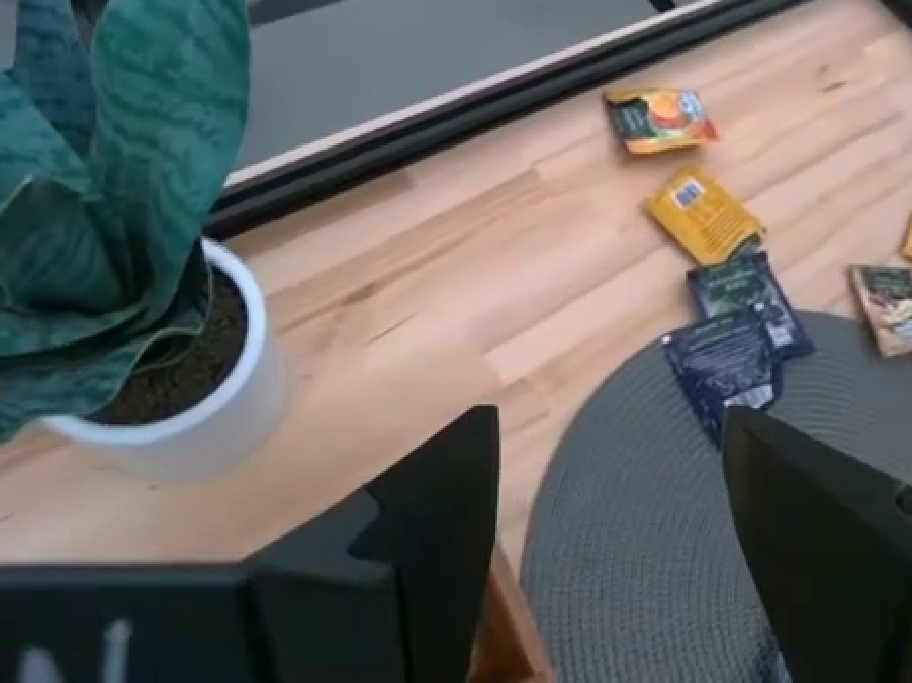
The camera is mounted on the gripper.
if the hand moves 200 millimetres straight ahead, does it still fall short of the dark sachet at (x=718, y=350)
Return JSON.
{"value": true}

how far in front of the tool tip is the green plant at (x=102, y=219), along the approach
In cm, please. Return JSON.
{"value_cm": 10.6}

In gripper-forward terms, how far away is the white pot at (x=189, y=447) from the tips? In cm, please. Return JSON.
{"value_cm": 14.4}

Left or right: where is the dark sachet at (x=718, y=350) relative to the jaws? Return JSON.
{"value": "right"}

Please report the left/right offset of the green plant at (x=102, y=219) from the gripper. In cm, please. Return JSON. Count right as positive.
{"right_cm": -15.3}

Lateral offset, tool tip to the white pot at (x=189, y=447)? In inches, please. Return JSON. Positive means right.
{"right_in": -6.5}

